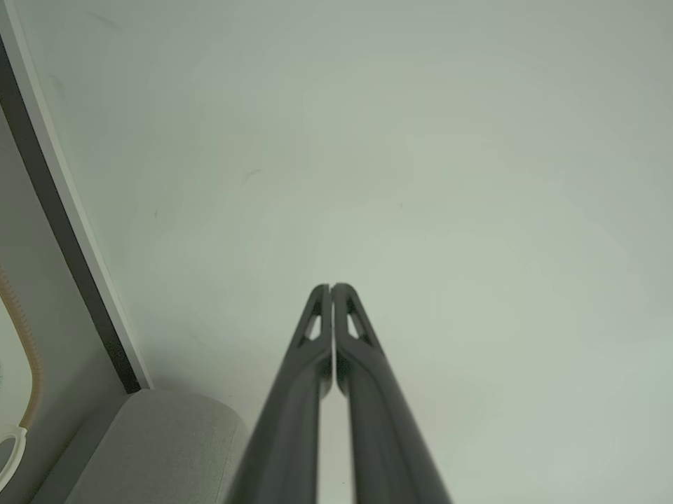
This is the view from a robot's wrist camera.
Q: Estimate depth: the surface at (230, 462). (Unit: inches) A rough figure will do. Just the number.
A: 22
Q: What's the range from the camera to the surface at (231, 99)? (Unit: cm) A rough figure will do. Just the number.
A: 49
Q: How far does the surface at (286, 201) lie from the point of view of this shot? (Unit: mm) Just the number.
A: 571
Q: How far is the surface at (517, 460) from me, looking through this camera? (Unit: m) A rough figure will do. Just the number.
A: 0.94
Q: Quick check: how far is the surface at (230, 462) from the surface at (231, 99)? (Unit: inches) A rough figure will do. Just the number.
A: 23
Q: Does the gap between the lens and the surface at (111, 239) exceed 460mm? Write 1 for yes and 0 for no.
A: 1
